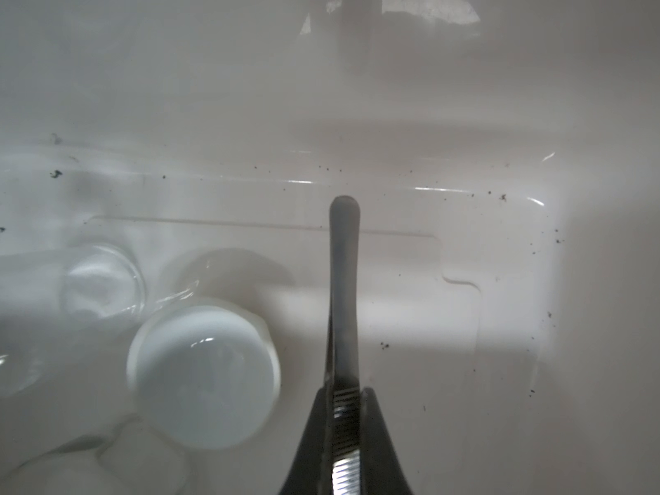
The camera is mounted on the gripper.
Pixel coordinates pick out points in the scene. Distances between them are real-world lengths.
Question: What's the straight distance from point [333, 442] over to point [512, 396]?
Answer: 10.5cm.

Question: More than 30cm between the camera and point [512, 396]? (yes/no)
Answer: No.

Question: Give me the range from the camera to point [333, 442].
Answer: 8.2cm.

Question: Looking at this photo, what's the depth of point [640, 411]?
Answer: 12.9cm.

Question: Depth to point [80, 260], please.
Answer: 14.8cm.

